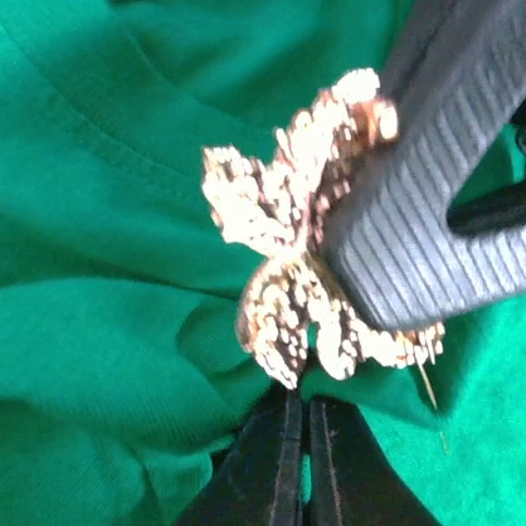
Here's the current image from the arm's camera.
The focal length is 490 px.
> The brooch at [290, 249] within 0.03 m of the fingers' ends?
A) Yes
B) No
B
